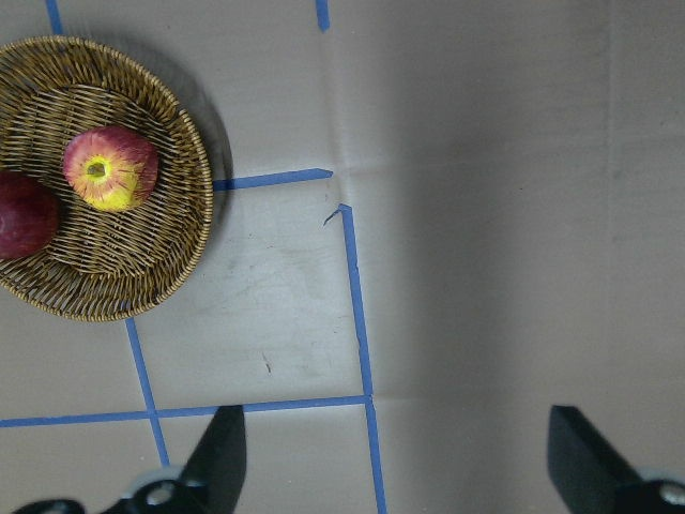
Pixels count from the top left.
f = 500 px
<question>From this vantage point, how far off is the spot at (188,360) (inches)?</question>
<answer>~20.4 in.</answer>
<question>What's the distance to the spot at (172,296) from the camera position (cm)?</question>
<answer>~50.1 cm.</answer>
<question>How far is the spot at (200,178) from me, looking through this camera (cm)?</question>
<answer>~43.5 cm.</answer>
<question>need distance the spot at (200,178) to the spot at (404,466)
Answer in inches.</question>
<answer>~14.3 in.</answer>
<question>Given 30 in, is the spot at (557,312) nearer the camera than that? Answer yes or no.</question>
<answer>Yes.</answer>
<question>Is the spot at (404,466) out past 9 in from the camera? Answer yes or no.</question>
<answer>Yes.</answer>
